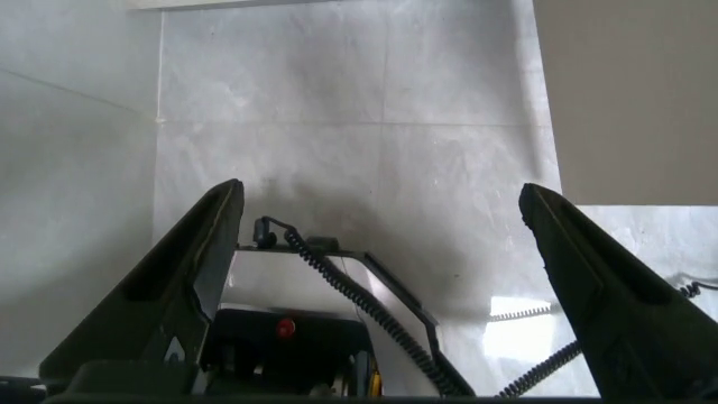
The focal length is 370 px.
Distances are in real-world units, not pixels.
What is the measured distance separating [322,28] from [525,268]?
0.66 metres

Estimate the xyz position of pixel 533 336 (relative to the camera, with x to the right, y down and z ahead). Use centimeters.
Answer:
(34.5, 26.6, 72.0)

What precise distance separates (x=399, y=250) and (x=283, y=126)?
37.5cm

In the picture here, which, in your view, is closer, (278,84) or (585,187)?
(585,187)

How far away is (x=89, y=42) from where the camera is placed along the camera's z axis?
2.313 feet

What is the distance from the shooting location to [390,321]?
51.0 centimetres

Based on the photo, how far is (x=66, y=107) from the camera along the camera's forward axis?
2.211 feet

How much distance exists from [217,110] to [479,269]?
682mm

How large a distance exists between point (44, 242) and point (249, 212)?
36.7 centimetres

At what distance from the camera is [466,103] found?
2.411 ft

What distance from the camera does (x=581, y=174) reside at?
0.49 m

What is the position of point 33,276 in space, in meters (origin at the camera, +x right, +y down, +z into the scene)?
(-0.568, 0.133, 0.640)

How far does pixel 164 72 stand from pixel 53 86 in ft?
0.89

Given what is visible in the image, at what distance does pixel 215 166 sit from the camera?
85.8cm

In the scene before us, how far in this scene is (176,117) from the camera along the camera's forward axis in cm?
88.2

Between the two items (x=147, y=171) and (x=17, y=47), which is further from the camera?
(x=147, y=171)

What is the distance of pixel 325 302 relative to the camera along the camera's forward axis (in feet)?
1.77

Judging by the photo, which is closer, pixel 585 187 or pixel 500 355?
pixel 585 187

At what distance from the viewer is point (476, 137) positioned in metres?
0.73

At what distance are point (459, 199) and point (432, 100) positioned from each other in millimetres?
208

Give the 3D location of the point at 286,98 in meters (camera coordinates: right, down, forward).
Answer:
(-0.159, -0.229, 0.821)
